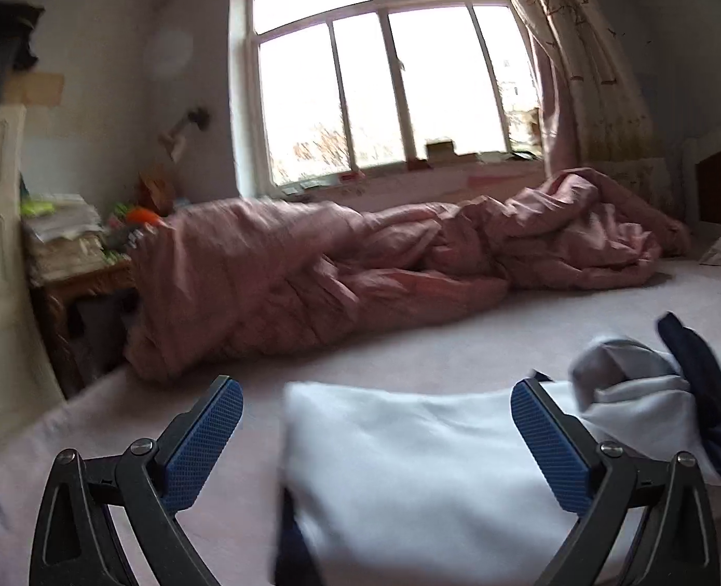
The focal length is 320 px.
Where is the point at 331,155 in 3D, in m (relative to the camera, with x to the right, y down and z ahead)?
(-0.139, -0.646, 1.407)

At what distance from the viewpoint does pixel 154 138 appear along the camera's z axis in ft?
4.464

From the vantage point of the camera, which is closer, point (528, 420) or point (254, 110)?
point (528, 420)

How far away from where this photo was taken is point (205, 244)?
43.8cm

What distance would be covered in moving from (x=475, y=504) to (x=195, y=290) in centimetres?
42.1

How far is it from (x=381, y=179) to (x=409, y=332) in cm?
86.1

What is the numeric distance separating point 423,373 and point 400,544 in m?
0.273

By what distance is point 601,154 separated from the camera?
0.895m

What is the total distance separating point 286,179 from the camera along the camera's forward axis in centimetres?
149.1

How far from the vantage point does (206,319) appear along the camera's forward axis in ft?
1.382

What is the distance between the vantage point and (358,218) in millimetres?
651

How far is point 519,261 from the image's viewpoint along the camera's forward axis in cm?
64.7

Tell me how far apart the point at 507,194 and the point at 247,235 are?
103.4 cm

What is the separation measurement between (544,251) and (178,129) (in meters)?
1.643

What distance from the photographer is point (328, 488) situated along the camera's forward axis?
0.185m

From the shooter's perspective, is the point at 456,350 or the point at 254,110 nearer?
the point at 456,350

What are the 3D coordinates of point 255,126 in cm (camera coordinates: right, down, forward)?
(-55.6, -85.9, 143.1)

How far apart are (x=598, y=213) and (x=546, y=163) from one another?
450 millimetres

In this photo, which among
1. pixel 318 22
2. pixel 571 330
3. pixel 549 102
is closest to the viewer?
pixel 571 330

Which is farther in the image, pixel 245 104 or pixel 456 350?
pixel 245 104

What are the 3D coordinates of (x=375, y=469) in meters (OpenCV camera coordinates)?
(0.009, 0.122, 0.197)

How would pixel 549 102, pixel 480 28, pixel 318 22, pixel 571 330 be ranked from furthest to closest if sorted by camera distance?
pixel 318 22
pixel 480 28
pixel 549 102
pixel 571 330

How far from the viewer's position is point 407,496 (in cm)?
17.2
